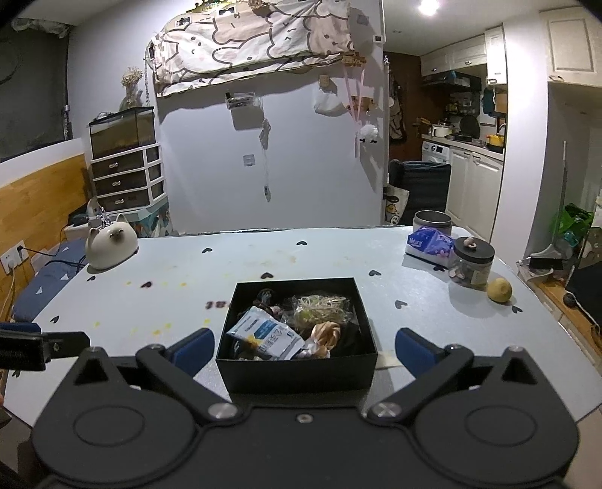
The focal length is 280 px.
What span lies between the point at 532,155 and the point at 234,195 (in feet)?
6.045

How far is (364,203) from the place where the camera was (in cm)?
140.3

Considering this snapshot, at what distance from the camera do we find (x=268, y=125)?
3.950 feet

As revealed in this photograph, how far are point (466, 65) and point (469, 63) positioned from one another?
53 mm

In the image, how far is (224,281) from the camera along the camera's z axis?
589 mm

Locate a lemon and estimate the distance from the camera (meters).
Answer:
(499,289), 0.463 meters

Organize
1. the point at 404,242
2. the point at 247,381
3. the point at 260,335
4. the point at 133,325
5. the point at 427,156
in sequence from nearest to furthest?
the point at 247,381
the point at 260,335
the point at 133,325
the point at 404,242
the point at 427,156

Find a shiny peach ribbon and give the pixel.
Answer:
[325,334]

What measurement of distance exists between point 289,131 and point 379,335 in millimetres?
1096

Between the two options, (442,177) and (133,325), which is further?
(442,177)

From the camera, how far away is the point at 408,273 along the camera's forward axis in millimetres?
590

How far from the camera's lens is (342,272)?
60.6cm

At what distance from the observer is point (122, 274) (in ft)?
2.035

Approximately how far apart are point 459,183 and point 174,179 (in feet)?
7.793

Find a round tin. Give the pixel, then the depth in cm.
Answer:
(432, 222), 68.5 cm

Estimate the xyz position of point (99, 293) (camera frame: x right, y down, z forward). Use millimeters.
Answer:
(-509, 80, 543)

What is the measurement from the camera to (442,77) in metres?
2.277

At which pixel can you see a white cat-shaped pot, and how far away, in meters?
(110, 246), 0.635 meters

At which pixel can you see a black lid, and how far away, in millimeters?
(475, 250), 510 millimeters

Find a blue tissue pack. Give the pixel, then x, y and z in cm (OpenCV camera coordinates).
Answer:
(429, 245), at (28.5, -3.8, 61.0)

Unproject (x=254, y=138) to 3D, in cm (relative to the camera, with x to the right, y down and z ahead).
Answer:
(-25.1, -58.6, 123.5)

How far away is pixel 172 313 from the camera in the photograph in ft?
1.622

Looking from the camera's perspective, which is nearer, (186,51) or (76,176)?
(186,51)
